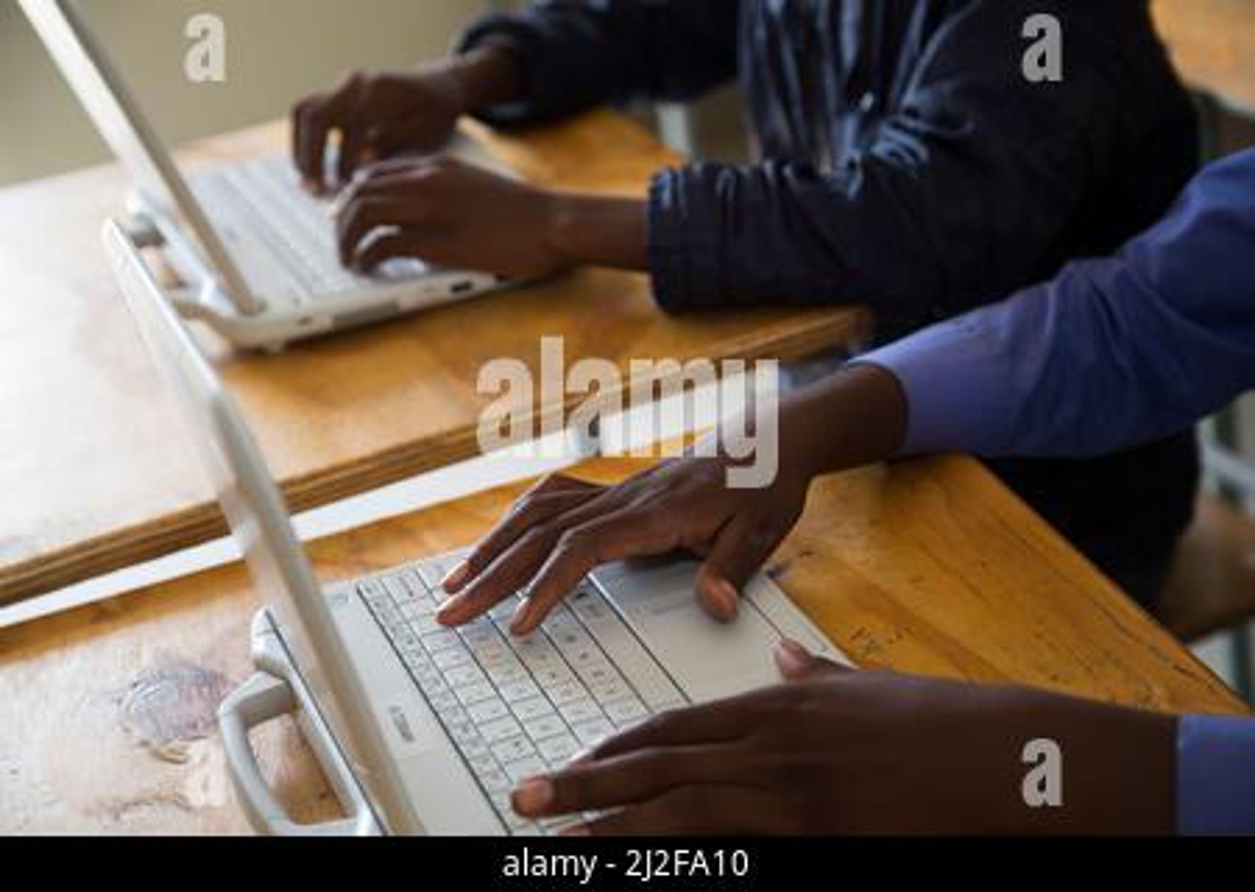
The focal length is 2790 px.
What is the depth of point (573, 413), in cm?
110.2
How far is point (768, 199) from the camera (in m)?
1.173
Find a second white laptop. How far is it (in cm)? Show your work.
Location: (425, 673)
Opposite edges: (118, 277), (771, 684)
Apparent span = √((771 - 118)² + (684 - 277)²) = 769 px
Real span ≈ 25.0 cm
Depth = focal length × real span / apparent span = 2790 × 25.0 / 769 = 90.7 cm
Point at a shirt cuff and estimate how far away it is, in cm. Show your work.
Location: (946, 388)
Opposite edges: (916, 335), (983, 452)
Apparent span = √((983 - 916)² + (452 - 335)²) = 135 px
Real span ≈ 5.2 cm
Depth = focal length × real span / apparent span = 2790 × 5.2 / 135 = 107.5 cm
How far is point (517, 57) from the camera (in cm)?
141.2
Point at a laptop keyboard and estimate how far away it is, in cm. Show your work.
Location: (520, 681)
Opposite edges: (361, 595), (684, 703)
Apparent span = √((684 - 361)² + (703 - 595)²) = 341 px
Real span ≈ 11.2 cm
Depth = focal length × real span / apparent span = 2790 × 11.2 / 341 = 91.6 cm
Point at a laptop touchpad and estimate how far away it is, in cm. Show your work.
Location: (693, 631)
Opposite edges: (601, 570), (773, 684)
Apparent span = √((773 - 601)² + (684 - 570)²) = 206 px
Real span ≈ 7.0 cm
Depth = focal length × real span / apparent span = 2790 × 7.0 / 206 = 94.8 cm
